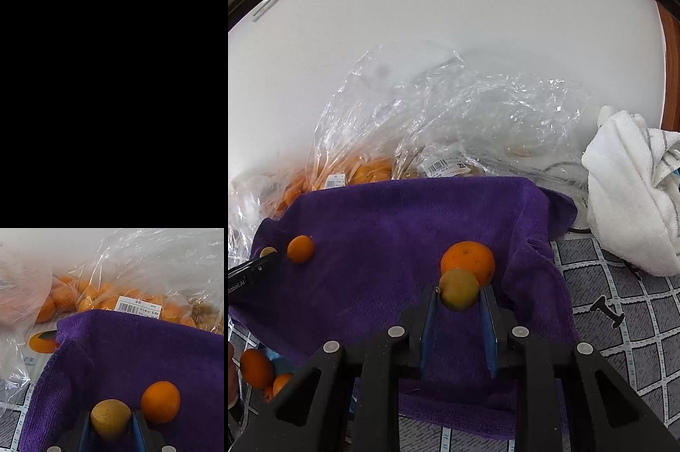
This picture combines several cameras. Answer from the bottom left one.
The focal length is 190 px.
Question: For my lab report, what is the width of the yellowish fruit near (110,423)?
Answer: 0.026 m

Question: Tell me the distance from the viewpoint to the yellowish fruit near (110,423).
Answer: 0.108 m

